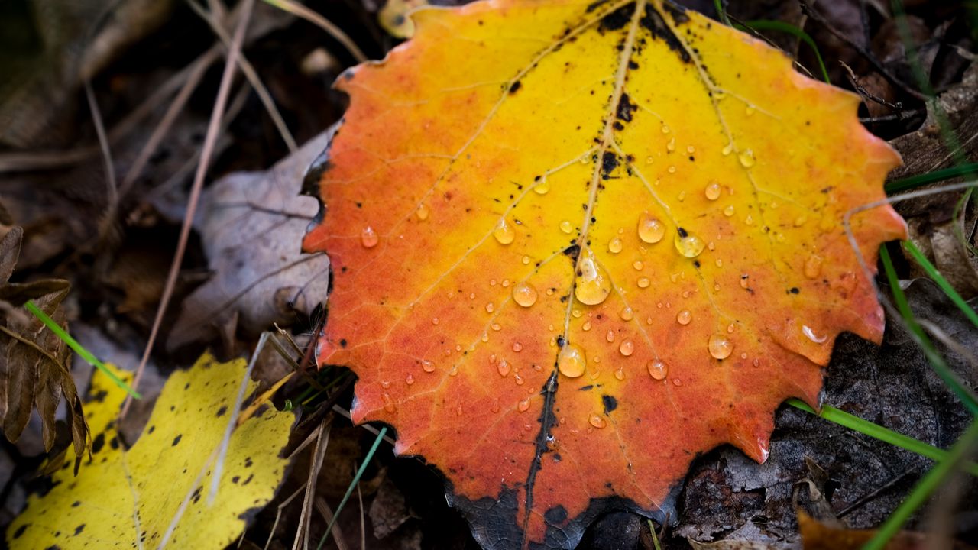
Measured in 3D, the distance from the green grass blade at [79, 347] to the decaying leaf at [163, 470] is 20 millimetres.
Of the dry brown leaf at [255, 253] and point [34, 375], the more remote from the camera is the dry brown leaf at [255, 253].
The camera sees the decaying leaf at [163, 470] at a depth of 96 millimetres.
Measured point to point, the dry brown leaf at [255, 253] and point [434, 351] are 48 millimetres apart.
